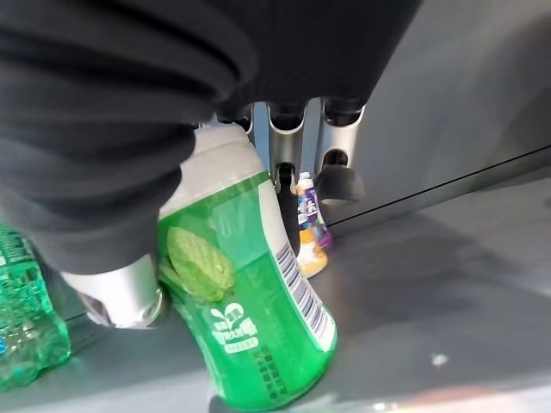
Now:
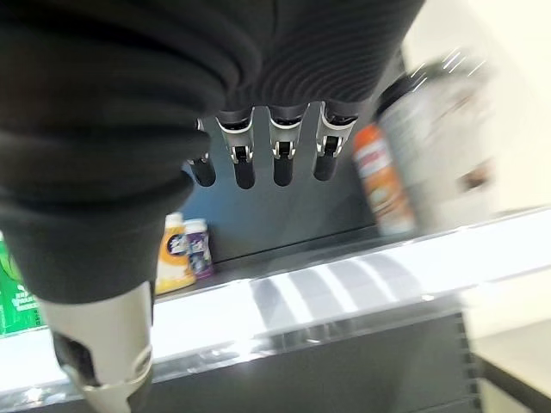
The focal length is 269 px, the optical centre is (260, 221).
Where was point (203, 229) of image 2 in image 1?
[312, 185]
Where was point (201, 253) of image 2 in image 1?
[315, 216]
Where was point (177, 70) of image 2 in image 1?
on the gripper
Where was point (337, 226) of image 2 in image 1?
[514, 147]
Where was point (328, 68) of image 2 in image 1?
on the gripper
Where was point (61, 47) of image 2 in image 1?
on the gripper
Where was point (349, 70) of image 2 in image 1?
on the gripper
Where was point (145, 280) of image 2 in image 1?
on the gripper
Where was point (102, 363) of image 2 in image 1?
on the gripper
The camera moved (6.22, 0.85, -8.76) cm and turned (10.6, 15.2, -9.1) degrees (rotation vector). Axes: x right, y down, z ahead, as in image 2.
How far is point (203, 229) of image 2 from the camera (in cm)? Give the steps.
In image 1: (312, 185)
Lens distortion: small
With the camera's turn undone = (312, 185) rotated by (-10.6, -15.2, 9.1) degrees = (241, 238)
Shift in x = 241 - 203 = 38 px
Pixels from centre = 241 - 260 = -19 px
Depth = (focal length · move right - pixels from centre · move ahead) / shift = (269 · 6.22 - (-19) · (-8.76)) / 38 = (1673.18 - 166.44) / 38 = 1506.74 / 38 = 39.7 cm
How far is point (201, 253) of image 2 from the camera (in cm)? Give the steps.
In image 1: (315, 216)
Lens distortion: small
With the camera's turn undone = (315, 216) rotated by (-10.6, -15.2, 9.1) degrees = (239, 269)
Shift in x = 239 - 201 = 38 px
Pixels from centre = 239 - 260 = -21 px
Depth = (focal length · move right - pixels from centre · move ahead) / shift = (269 · 6.22 - (-21) · (-8.76)) / 38 = (1673.18 - 183.96) / 38 = 1489.22 / 38 = 39.2 cm
